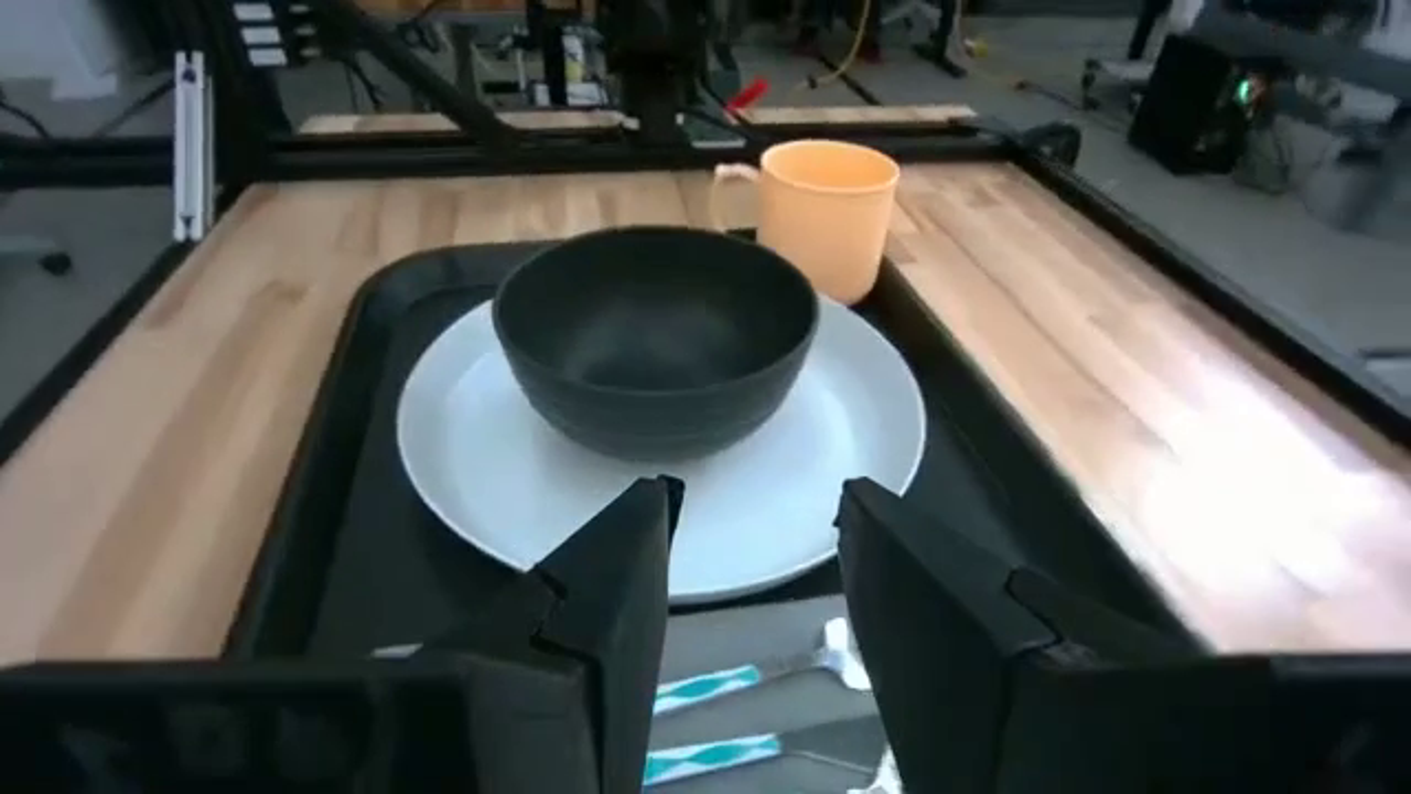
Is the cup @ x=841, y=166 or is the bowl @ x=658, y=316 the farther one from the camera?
cup
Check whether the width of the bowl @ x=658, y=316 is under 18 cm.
yes
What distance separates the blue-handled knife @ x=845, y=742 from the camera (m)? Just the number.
0.246
